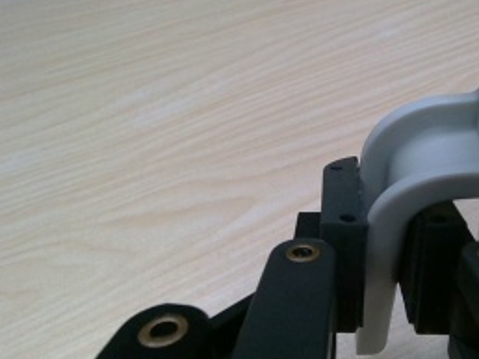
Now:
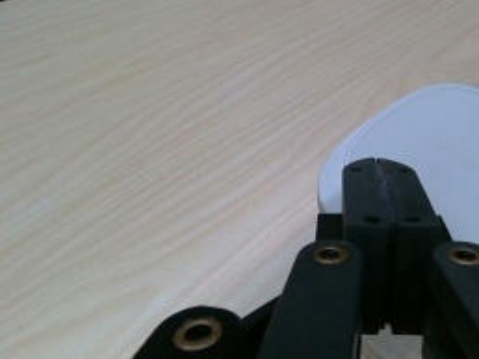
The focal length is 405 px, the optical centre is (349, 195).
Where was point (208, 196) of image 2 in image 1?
[334, 121]
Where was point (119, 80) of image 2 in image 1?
[275, 12]
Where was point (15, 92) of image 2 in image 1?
[185, 15]
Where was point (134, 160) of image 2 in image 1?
[268, 79]
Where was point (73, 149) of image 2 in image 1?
[216, 63]
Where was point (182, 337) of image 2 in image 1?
on the gripper
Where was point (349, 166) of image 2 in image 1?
on the gripper
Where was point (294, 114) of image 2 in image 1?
[450, 56]
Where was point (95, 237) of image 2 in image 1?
[211, 140]
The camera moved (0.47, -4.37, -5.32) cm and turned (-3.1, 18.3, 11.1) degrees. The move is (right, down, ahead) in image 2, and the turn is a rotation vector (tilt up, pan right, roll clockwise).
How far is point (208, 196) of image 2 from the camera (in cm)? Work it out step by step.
Match in image 1: (334, 121)
Lens distortion: small
Corrected for the turn = (334, 121) rotated by (3.1, -18.3, -11.1) degrees = (180, 110)
Disparity in y = 110 - 196 = -86 px
Pixels from centre = 110 - 195 = -85 px
Depth = (focal length * move down - pixels from centre * move ahead) / disparity = (405 * (-4.37) - (-85) * (-5.32)) / (-86) = (-1769.85 - 452.2) / (-86) = -2222.05 / (-86) = 25.8 cm
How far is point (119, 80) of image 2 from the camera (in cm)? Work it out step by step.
Match in image 1: (275, 12)
Lens distortion: small
Corrected for the turn = (275, 12) rotated by (3.1, -18.3, -11.1) degrees = (79, -8)
Disparity in y = -8 - 80 = -88 px
Pixels from centre = -8 - 195 = -203 px
Depth = (focal length * move down - pixels from centre * move ahead) / disparity = (405 * (-4.37) - (-203) * (-5.32)) / (-88) = (-1769.85 - 1079.96) / (-88) = -2849.81 / (-88) = 32.4 cm
